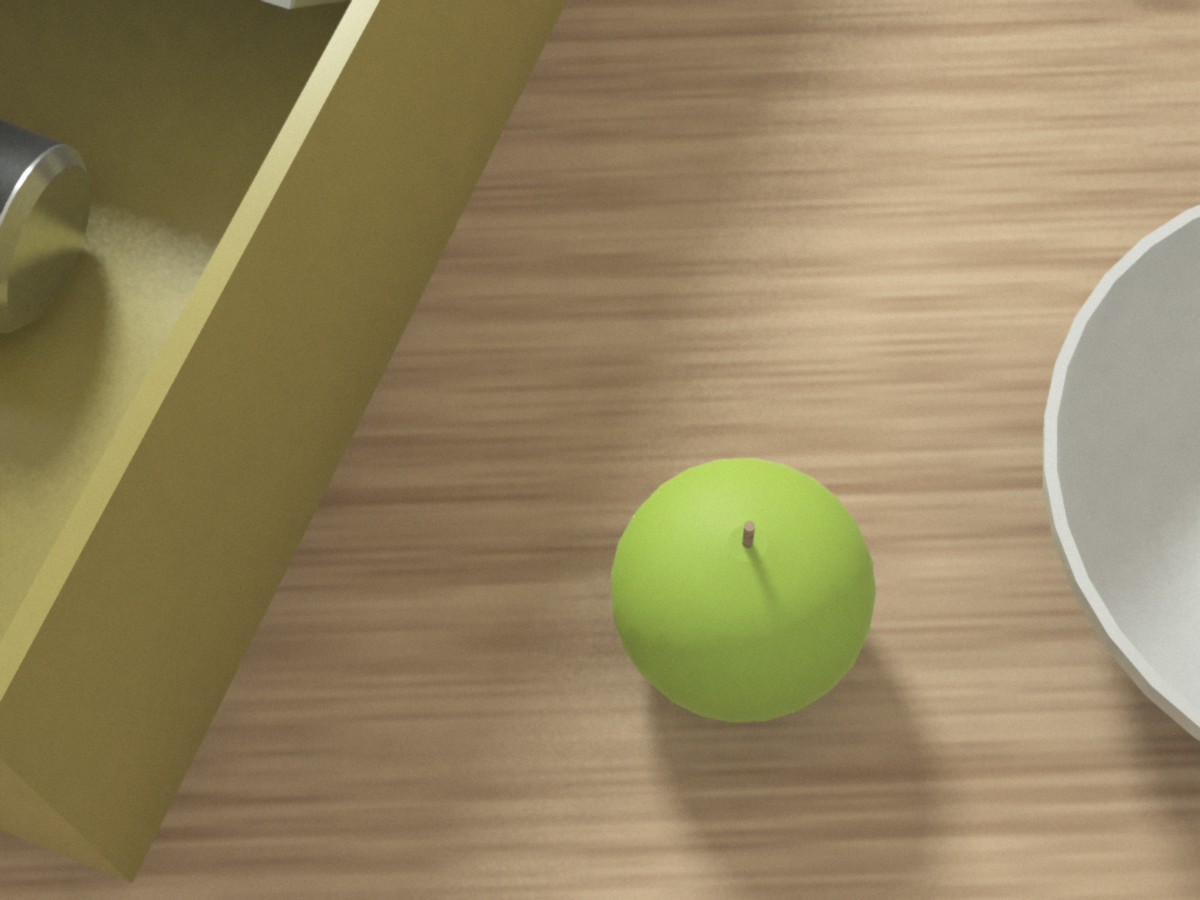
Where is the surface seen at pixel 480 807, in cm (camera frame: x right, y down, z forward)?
(-2.9, 8.8, 48.5)

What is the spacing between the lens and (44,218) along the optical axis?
1.681 feet

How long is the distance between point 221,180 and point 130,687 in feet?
0.592

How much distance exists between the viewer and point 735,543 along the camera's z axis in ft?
1.477

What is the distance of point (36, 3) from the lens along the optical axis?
59.0 cm

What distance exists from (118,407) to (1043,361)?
0.250m

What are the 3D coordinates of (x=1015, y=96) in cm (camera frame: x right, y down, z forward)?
(12.0, -10.2, 57.1)

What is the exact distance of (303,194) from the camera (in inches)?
17.19

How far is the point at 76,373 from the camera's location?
21.11 inches

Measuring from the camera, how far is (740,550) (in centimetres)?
45.0

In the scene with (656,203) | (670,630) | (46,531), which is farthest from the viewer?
(656,203)

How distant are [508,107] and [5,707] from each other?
0.256 m

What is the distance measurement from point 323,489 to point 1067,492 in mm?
191

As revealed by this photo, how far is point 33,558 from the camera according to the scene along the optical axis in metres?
0.513

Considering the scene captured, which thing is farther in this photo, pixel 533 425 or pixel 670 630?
pixel 533 425

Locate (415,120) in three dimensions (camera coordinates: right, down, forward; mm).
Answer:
(-46, -82, 493)

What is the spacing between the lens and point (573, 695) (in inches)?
19.57

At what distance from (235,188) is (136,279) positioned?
3.9 cm

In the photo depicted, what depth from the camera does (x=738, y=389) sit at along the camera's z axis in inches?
20.97

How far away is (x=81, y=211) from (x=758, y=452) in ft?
0.638

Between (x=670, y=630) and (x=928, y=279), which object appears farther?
(x=928, y=279)

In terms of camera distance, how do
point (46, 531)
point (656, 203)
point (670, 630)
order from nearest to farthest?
point (670, 630) < point (46, 531) < point (656, 203)
